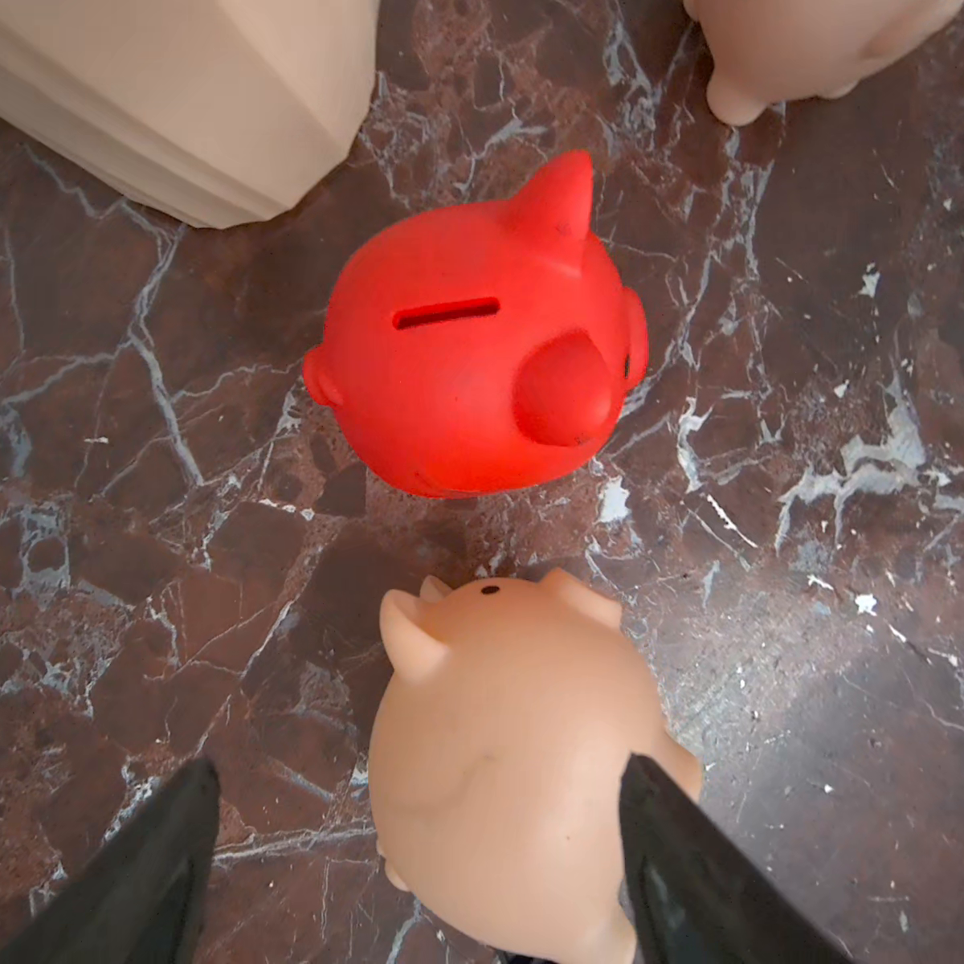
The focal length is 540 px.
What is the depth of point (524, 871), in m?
0.159
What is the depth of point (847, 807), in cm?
25.1
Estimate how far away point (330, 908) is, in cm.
25.9
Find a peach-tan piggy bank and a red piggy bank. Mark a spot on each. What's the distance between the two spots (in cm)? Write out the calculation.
Peach-tan piggy bank: pixel (518, 711), depth ≈ 16.4 cm
Red piggy bank: pixel (475, 366), depth ≈ 16.4 cm
Gap across the image ≈ 9.9 cm
Depth gap = 16.4 - 16.4 = 0.0 cm
Straight-line distance = √(gap across the image² + depth gap²) = √(9.9² + 0.0²) = 9.9 cm
